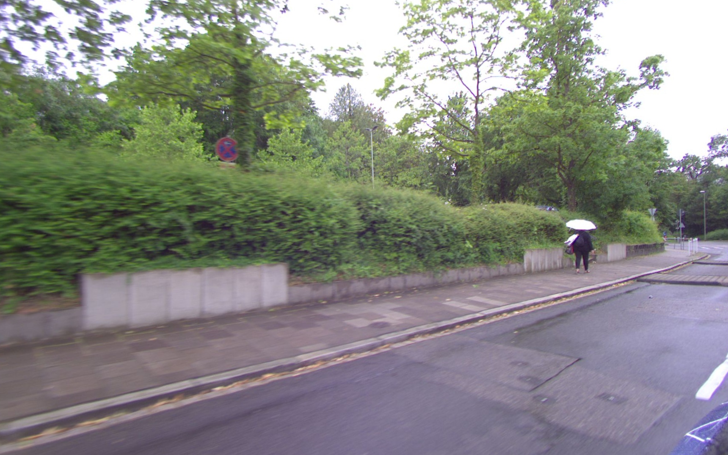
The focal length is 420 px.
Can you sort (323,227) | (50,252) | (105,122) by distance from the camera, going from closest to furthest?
(50,252) → (323,227) → (105,122)

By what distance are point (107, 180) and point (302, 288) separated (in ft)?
11.2

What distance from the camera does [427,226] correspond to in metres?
9.87

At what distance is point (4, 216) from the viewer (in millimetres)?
4808

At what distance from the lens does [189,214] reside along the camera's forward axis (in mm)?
6323

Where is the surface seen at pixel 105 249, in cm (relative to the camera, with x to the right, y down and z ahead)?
(-347, 29, 561)

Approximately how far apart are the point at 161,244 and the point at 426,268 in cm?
581

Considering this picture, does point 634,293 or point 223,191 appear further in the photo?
point 634,293

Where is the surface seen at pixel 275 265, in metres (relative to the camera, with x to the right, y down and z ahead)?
(-1.50, 0.61, 7.10)

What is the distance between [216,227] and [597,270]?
1255 centimetres

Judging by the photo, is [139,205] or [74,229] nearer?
[74,229]

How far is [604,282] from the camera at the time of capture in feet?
36.8

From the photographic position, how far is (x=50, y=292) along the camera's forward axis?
17.5 ft

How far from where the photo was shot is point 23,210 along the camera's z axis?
16.7 feet

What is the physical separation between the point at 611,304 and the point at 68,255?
9313mm

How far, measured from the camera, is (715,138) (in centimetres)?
7273

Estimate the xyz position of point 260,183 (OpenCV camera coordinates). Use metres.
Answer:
(-1.80, -0.73, 7.30)

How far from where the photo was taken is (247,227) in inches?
273

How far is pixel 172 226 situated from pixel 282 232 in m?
1.86

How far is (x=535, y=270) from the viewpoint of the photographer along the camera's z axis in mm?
13356

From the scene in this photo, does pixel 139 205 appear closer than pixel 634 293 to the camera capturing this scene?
Yes

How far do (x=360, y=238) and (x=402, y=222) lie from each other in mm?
1027

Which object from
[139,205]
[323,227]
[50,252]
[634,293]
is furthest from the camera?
[634,293]
